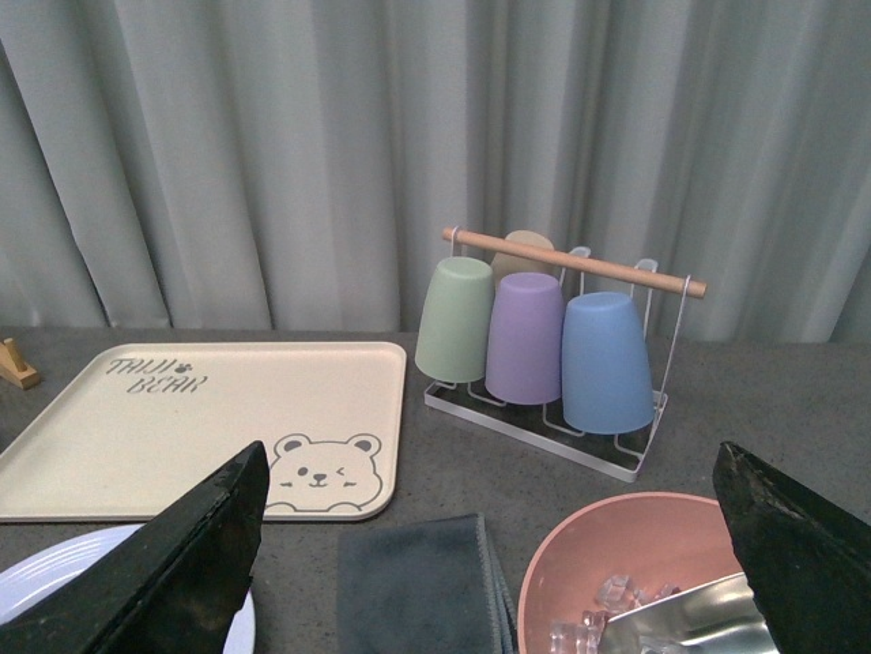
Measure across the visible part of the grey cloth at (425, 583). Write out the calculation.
True size ≈ 12.4 cm
Opposite edges: (336, 583), (505, 583)
Size in the image = 505 - 336 = 169 px
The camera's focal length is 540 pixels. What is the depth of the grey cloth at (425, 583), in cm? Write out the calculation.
Distance = focal length × true size / size in the image = 540 × 12.4 / 169 = 39.6 cm
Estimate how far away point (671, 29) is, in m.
0.547
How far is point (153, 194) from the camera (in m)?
0.657
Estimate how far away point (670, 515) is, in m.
0.351
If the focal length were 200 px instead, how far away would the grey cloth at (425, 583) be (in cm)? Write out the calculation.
Distance = focal length × true size / size in the image = 200 × 12.4 / 169 = 14.7 cm
